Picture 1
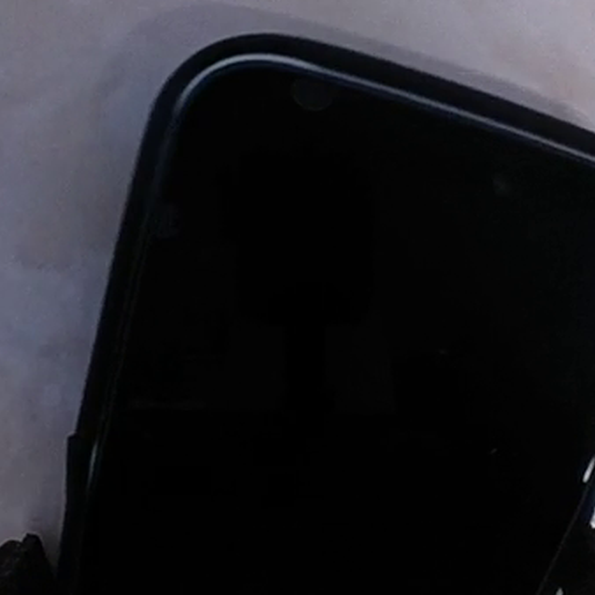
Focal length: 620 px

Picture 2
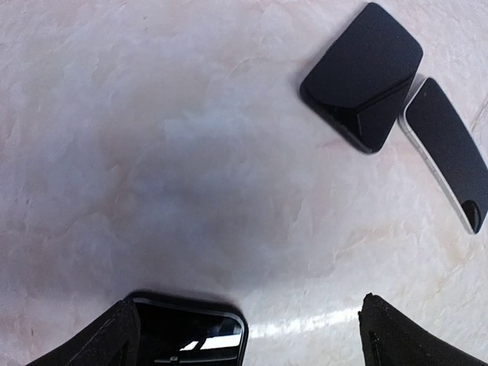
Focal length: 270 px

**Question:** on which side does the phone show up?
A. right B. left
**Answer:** A

